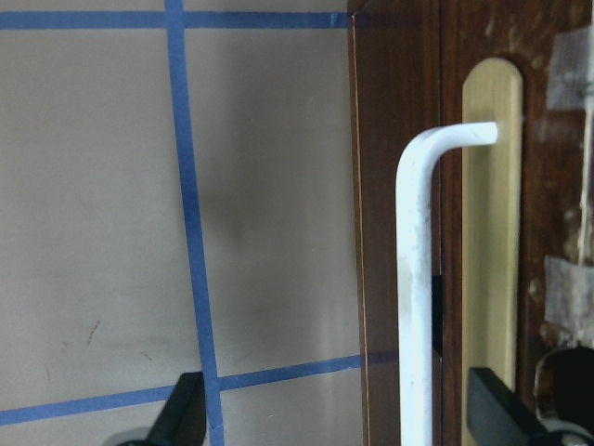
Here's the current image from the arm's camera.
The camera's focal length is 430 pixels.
Input: Sideways adjustment for the white bar handle near (415, 279)? Round it. Write numbers in words.
Output: Right three centimetres
Input: Up or down, going by the wrist camera, to point the end effector at the white bar handle near (415, 279)?
Output: Up
